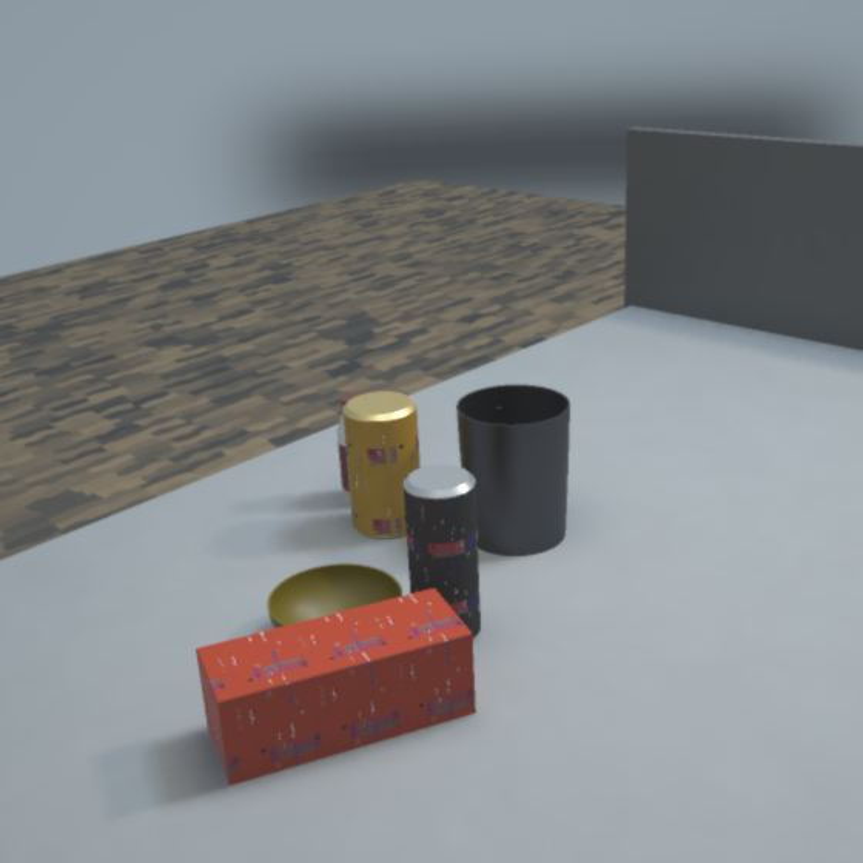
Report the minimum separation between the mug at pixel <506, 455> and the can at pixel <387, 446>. About 4 centimetres.
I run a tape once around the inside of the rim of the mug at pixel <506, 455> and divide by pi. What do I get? About 9 centimetres.
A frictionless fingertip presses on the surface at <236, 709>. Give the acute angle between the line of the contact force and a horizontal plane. About 0°.
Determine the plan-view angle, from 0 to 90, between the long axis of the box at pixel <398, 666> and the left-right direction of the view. About 22°.
